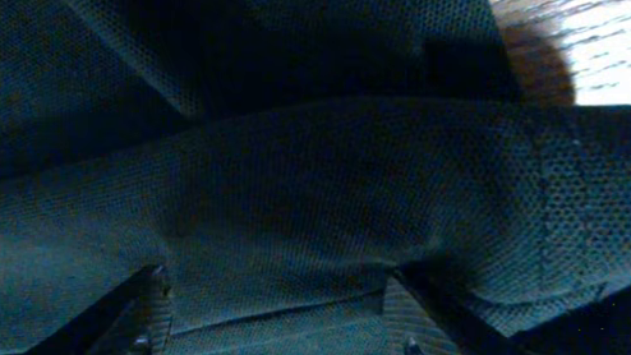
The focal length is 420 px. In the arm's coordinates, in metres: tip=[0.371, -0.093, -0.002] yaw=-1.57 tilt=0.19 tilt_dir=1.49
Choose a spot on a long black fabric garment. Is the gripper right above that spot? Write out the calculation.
Long black fabric garment: pixel (196, 91)
Spot straight below the gripper: (277, 288)
Error right in the image ≈ -0.019 m
Error up in the image ≈ 0.044 m
Image right, in the arm's axes = (cos(yaw), sin(yaw)) = (cos(-1.57), sin(-1.57)) = (0.001, -1.000)
Image up, in the arm's axes = (-sin(yaw), cos(yaw)) = (1.000, 0.001)
Move = error right × image right + error up × image up = -0.019 × (0.001, -1.000) + 0.044 × (1.000, 0.001) = (0.044, 0.019) m
Goal = tip + move = (0.371, -0.093) + (0.044, 0.019) = (0.415, -0.074) m
Distance to move = √(0.044² + 0.019²) = 0.048 m
Lined up (within 0.02 m)? 0.048 ≥ 0.02, so no
